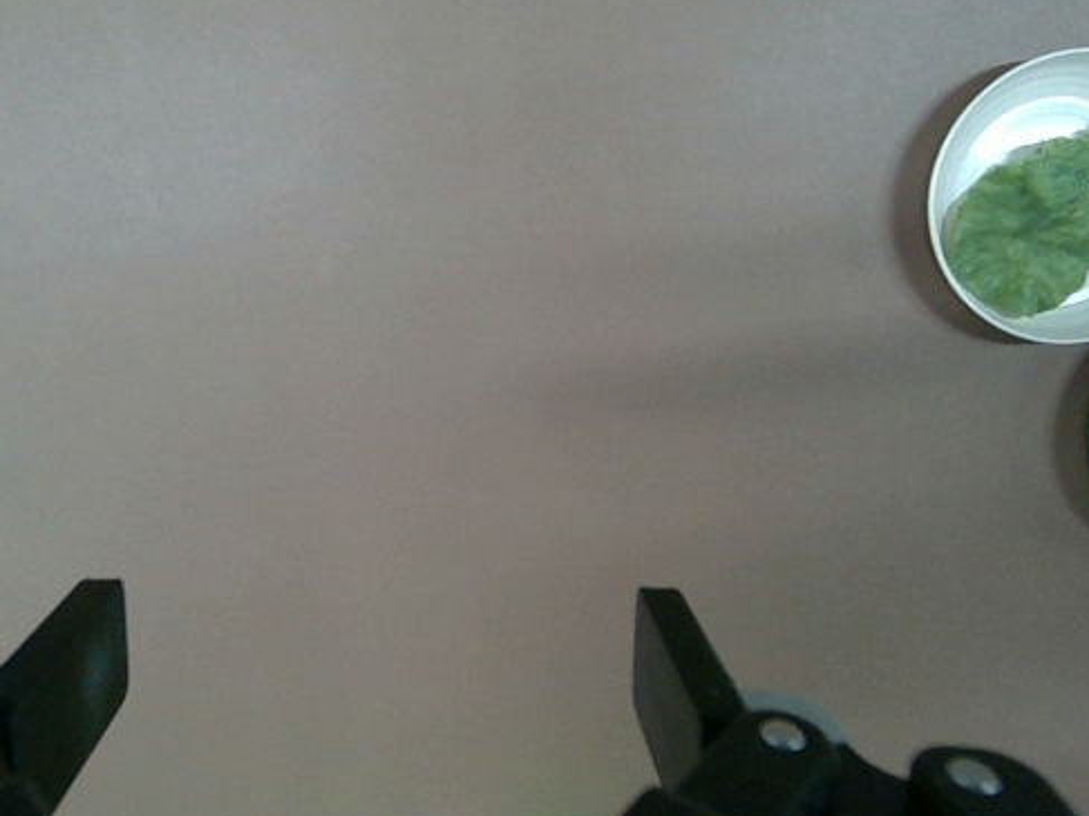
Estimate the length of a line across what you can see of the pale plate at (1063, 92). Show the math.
Real size: about 19.2 cm
Edges: (1036, 59), (1036, 340)
Apparent size = 340 - 59 = 281 px
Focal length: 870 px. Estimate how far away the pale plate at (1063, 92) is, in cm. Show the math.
Depth = focal length * real size / apparent size = 870 * 19.2 / 281 = 59.4 cm
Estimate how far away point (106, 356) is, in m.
0.631
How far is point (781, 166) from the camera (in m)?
0.605
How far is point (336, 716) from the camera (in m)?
0.665
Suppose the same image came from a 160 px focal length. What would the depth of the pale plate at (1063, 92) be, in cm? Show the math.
Depth = focal length * real size / apparent size = 160 * 19.2 / 281 = 10.9 cm
